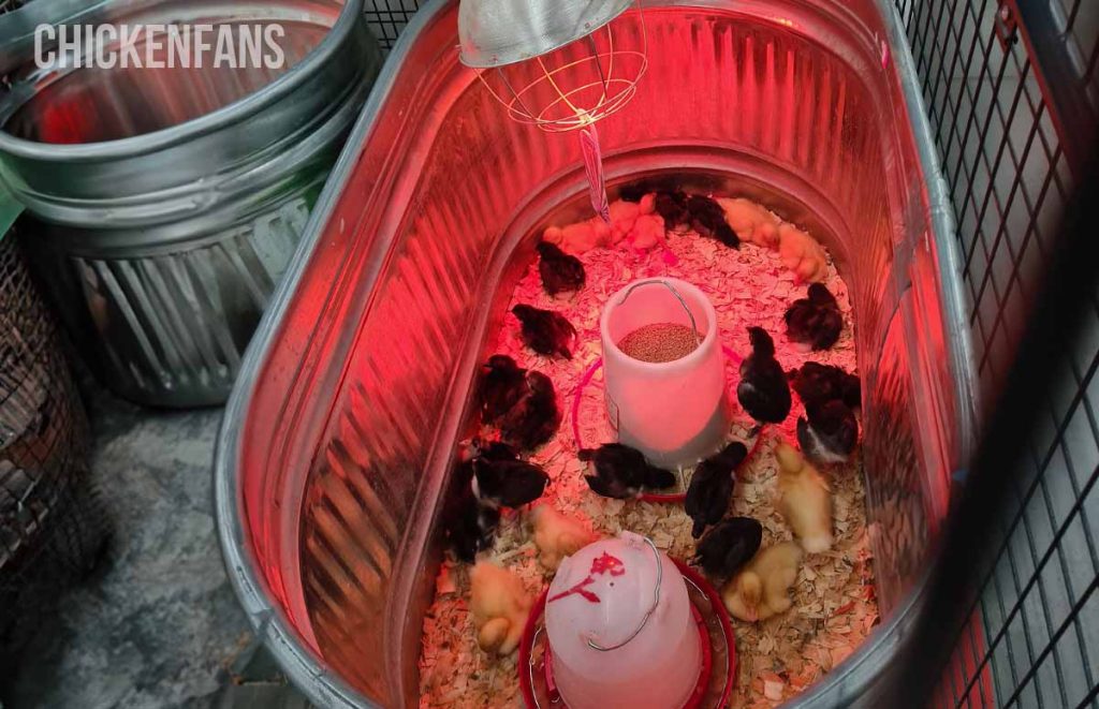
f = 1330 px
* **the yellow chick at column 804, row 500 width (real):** 0.06 m
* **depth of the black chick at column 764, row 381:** 1.63 m
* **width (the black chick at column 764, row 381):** 0.06 m
